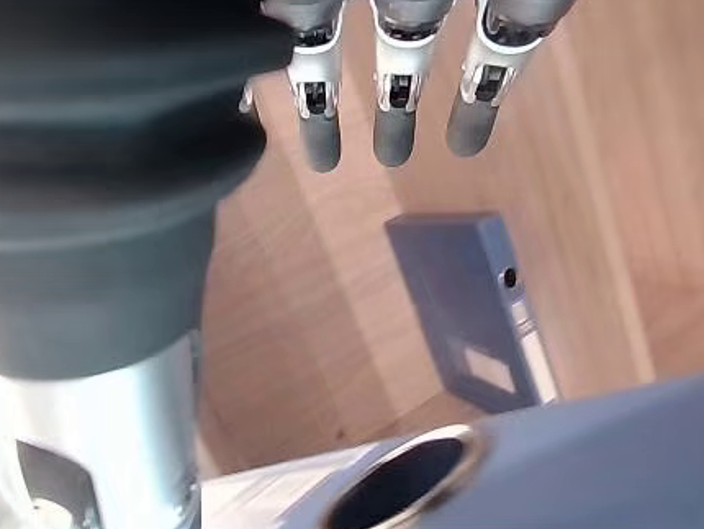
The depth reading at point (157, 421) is 7 cm.
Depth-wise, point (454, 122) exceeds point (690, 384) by 7 cm.
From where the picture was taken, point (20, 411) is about 6 cm away.
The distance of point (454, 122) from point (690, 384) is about 11 cm.
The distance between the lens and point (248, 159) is 6 cm.
